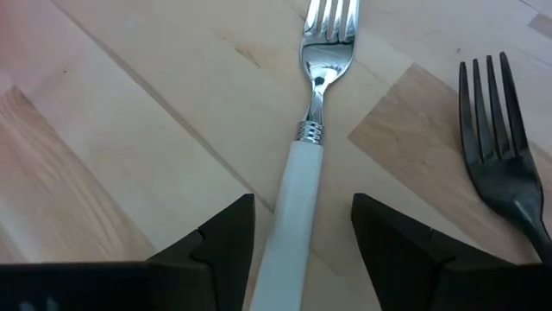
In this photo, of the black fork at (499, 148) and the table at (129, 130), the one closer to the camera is the black fork.
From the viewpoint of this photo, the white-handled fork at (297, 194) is 9.6 centimetres away.
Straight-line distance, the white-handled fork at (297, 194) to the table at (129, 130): 7.5 centimetres.
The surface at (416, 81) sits 10.5 centimetres from the camera.
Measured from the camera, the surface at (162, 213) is 10.6 centimetres away.
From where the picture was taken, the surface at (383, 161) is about 10.0 centimetres away.
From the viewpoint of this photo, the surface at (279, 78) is 11.2 centimetres away.
